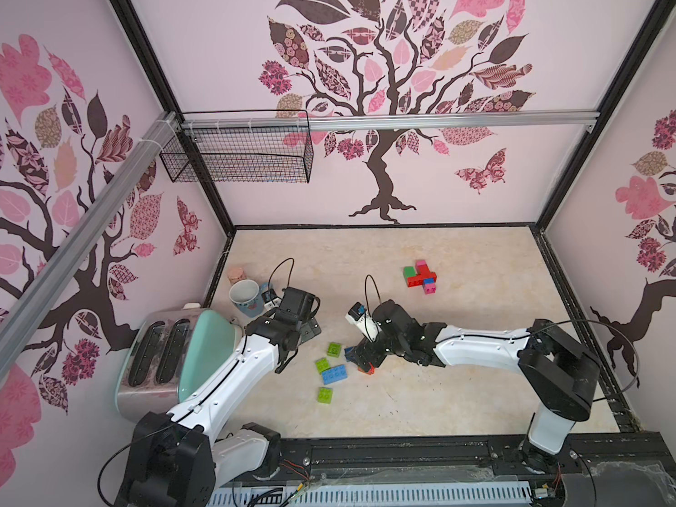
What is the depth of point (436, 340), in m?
0.63
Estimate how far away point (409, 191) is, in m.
1.19
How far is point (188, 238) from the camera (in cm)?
101.3
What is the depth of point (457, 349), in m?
0.59
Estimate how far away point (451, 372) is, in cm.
88.9
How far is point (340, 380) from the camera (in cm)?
87.3
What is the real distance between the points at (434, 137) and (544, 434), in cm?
82.0
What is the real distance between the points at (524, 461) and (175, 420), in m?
0.72
